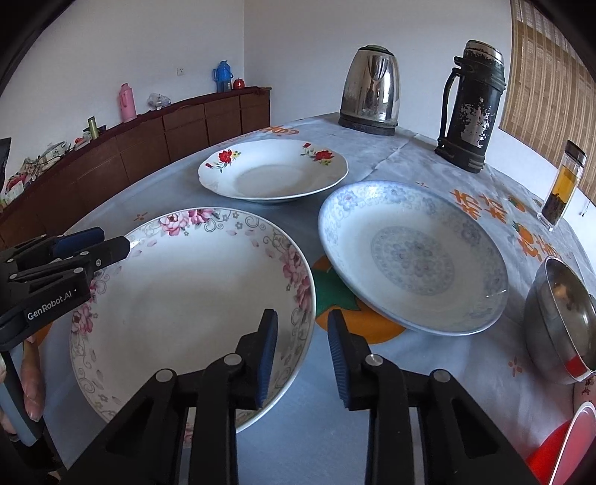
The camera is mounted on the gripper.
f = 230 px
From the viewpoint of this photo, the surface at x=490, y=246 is 16 cm away.
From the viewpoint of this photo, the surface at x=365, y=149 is 39 cm away.
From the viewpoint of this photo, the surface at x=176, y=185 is 27 cm away.
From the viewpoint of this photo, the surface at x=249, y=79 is 198 cm away.
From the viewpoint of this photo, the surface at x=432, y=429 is 5 cm away.
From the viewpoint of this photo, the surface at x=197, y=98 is 155 cm away.
